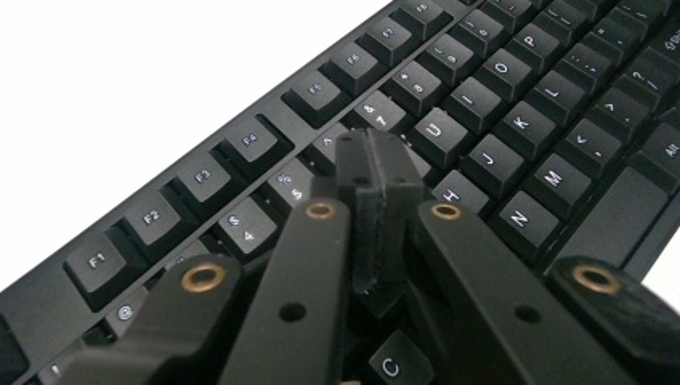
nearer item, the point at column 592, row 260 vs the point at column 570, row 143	The point at column 592, row 260.
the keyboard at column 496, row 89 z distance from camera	12.3 centimeters.
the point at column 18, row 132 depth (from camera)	14.0 centimeters.
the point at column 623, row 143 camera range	11.5 centimeters.
